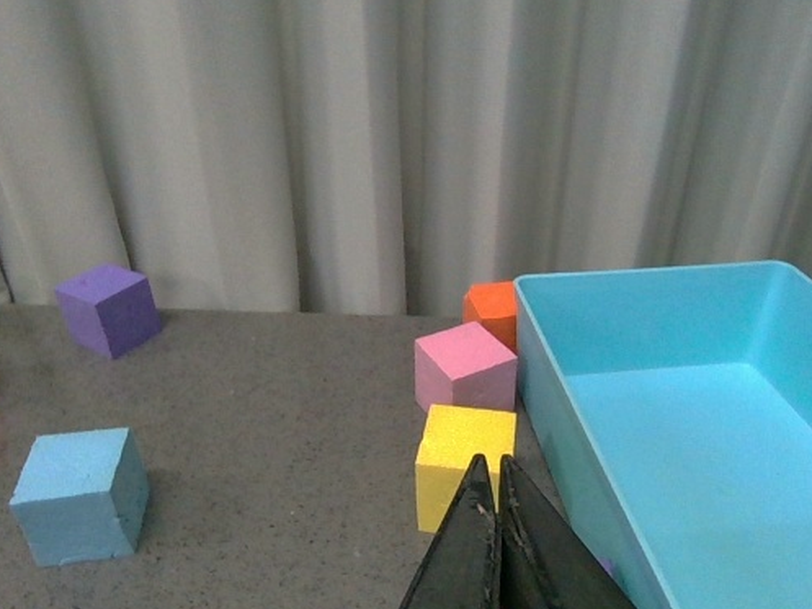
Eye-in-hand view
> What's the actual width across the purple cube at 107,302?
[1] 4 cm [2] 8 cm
[2] 8 cm
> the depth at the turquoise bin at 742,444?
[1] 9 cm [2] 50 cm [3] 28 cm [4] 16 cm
[2] 50 cm
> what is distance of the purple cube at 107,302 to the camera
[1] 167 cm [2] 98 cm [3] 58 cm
[3] 58 cm
